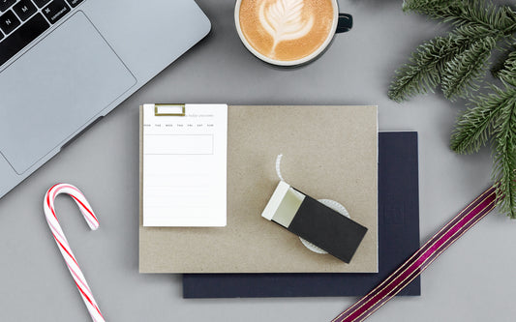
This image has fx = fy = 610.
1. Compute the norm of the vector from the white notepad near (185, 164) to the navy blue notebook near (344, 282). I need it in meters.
0.176 meters
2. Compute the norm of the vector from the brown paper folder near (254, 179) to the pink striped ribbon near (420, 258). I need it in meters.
0.165 meters
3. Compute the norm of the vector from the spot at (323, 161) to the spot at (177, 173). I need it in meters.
0.129 meters
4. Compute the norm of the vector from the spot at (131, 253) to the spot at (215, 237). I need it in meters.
0.079 meters
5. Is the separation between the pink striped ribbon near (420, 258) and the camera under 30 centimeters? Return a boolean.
false
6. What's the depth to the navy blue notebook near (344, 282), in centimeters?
54.7 centimeters
